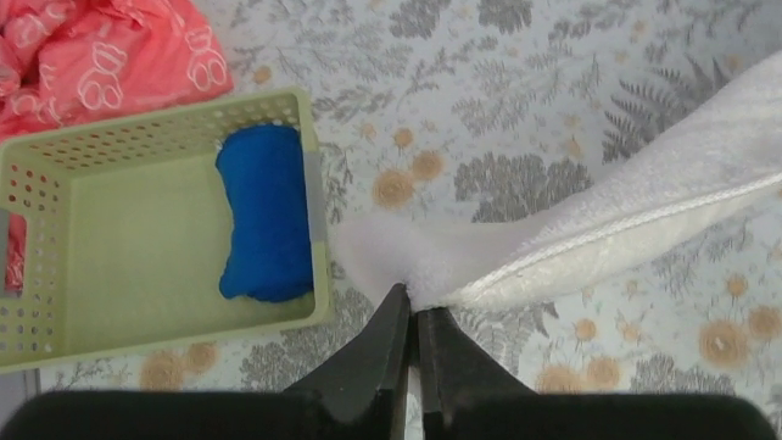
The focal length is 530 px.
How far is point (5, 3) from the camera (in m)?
0.49
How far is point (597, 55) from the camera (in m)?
0.53
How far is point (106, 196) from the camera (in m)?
0.53
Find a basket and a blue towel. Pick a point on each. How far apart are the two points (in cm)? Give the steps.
Basket: at (111, 185), depth ≈ 53.7 cm
Blue towel: at (268, 274), depth ≈ 43.7 cm
Difference in the image plane ≈ 21.0 cm
Depth difference = 53.7 - 43.7 = 10.0 cm
Distance = √(difference in the image plane² + depth difference²) = √(21.0² + 10.0²) = 23.3 cm
